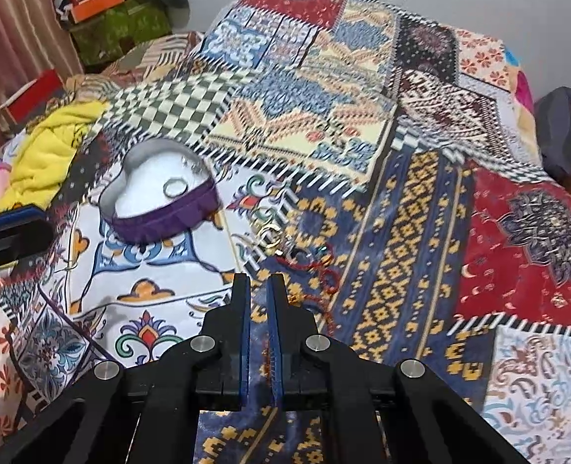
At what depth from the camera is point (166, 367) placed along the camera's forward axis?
0.221 ft

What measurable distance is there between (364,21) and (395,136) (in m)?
0.467

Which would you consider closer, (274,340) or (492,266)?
(274,340)

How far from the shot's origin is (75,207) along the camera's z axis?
265 millimetres

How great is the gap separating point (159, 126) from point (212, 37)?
1.126 ft

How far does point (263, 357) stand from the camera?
181 millimetres

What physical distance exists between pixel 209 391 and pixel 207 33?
0.681 metres

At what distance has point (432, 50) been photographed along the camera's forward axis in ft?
1.656

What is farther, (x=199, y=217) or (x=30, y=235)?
(x=199, y=217)

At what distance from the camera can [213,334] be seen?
85mm

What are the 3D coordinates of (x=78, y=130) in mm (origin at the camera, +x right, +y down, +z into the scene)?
(-378, -183, 444)

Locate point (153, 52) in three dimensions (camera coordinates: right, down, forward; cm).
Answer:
(-48.0, -66.7, 91.3)

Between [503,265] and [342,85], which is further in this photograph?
[342,85]

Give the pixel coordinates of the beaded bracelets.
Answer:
[331, 283]

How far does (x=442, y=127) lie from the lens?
0.405m

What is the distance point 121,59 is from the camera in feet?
3.088

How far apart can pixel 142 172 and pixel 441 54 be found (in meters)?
0.613

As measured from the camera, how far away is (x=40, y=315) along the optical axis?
7.35 inches
